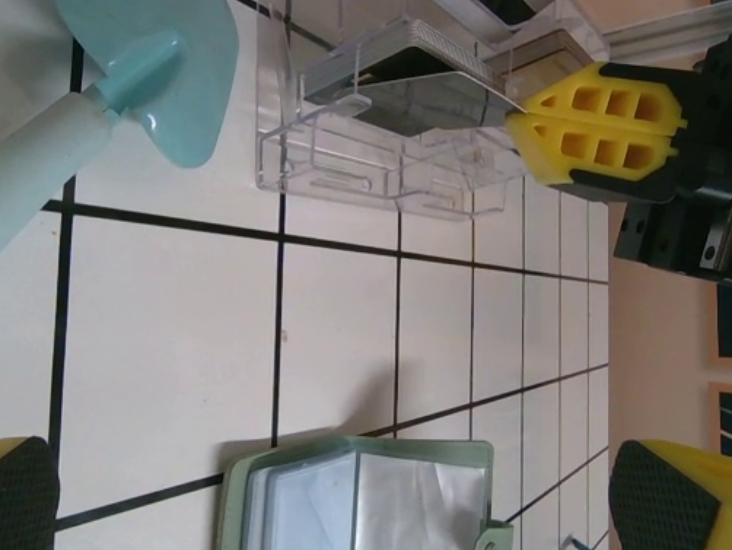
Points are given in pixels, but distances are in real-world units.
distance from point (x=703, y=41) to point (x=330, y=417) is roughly 729 mm
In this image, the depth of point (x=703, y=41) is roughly 739 mm.
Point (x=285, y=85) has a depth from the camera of 259 mm.
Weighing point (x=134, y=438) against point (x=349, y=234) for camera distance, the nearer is point (x=134, y=438).
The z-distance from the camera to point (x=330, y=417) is 287 mm.
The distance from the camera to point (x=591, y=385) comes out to 675 mm.
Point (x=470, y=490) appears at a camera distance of 284 mm.
